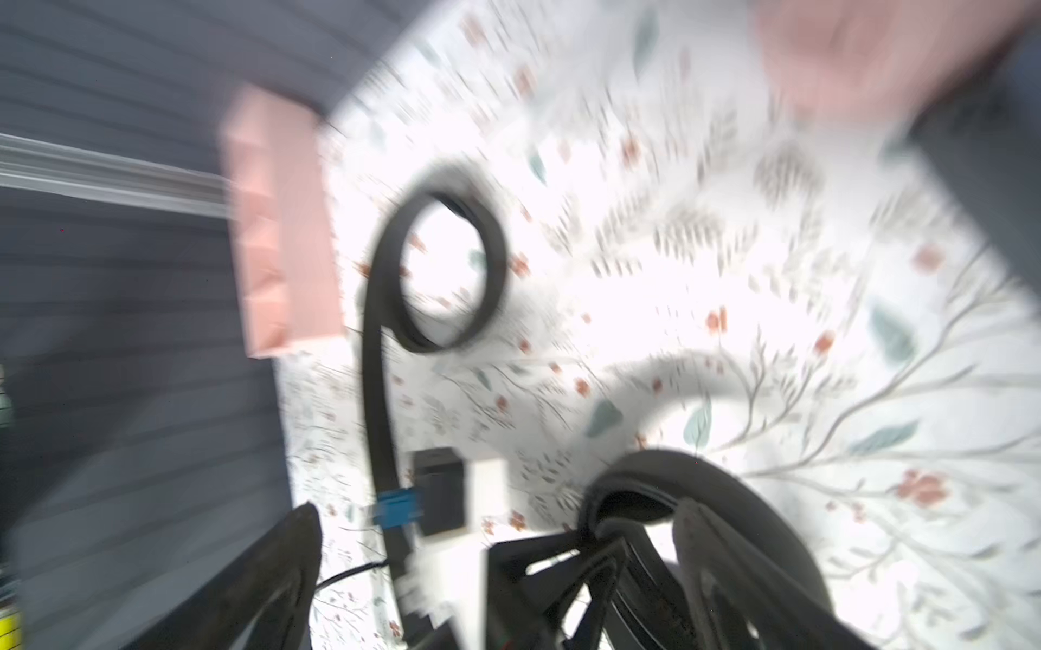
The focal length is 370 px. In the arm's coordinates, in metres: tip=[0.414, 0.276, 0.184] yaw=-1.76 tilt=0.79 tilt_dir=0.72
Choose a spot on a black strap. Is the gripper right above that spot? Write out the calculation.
Black strap: at (385, 296)
Spot straight below the gripper: (678, 403)
Offset right in the picture ≈ -0.279 m
Offset up in the picture ≈ 0.068 m
Picture right, in the arm's axes = (cos(yaw), sin(yaw)) = (cos(-1.76), sin(-1.76)) = (-0.188, -0.982)
Picture up, in the arm's axes = (-sin(yaw), cos(yaw)) = (0.982, -0.188)
Move = offset right × picture right + offset up × picture up = -0.279 × (-0.188, -0.982) + 0.068 × (0.982, -0.188) = (0.119, 0.261) m
New position = tip + move = (0.414, 0.276) + (0.119, 0.261) = (0.533, 0.537) m
Length of the move = √(0.119² + 0.261²) = 0.287 m
Lined up (within 0.02 m)? 0.287 ≥ 0.02, so no
